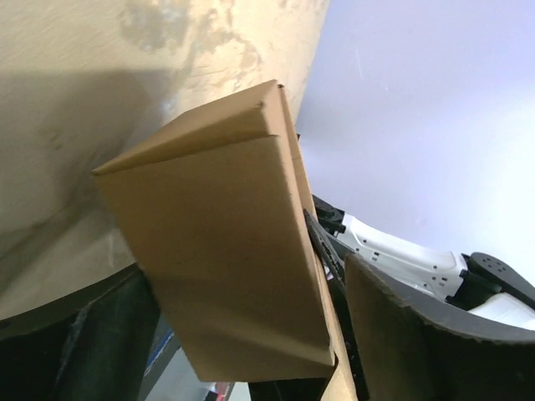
> lateral delta fingertips to the paper box located at (226, 251)
Report lengths in cm. Use a full sentence.
The lateral offset of the paper box located at (226, 251) from the gripper fingertips is 0.7 cm left.
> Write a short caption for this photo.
Wrist view of a cardboard box
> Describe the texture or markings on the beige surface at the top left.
Blotchy, with worn, uneven patches
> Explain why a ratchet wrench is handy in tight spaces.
It lets you keep turning a fastener by swinging the handle back and forth without lifting the tool off.
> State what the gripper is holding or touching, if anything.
The gripper appears to be holding a brown cardboard box.
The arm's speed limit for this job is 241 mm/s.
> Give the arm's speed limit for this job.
241 mm/s
